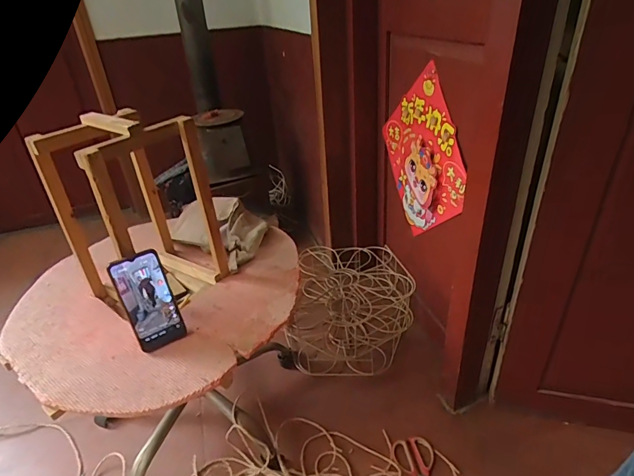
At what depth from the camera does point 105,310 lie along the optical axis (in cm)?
74.4

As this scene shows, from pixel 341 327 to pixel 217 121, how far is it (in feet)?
2.52

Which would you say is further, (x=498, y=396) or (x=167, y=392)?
(x=498, y=396)

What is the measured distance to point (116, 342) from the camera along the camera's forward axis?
2.213 ft

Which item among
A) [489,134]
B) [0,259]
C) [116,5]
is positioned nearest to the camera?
[489,134]

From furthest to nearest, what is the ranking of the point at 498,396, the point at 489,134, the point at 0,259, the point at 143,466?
1. the point at 0,259
2. the point at 498,396
3. the point at 143,466
4. the point at 489,134

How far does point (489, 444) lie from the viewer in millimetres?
884

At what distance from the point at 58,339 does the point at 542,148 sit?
34.47 inches

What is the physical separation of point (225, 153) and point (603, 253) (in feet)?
3.49

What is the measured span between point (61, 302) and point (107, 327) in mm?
152

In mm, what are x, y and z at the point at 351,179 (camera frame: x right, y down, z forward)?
(103, -175, 1210)

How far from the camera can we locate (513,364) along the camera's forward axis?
85.9 centimetres

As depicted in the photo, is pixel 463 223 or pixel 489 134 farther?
pixel 463 223

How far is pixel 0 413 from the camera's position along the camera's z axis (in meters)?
1.03

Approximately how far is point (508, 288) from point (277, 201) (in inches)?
47.34

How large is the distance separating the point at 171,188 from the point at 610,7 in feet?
5.05

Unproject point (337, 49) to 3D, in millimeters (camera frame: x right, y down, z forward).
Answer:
(48, -446, 952)

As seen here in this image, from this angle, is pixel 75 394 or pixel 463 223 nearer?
pixel 75 394

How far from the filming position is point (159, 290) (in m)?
0.65

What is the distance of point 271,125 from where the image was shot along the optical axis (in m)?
1.78

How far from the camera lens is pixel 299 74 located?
4.684 feet

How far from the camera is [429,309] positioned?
1.09 m

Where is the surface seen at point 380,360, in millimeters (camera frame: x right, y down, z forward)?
(172, 331, 1092)
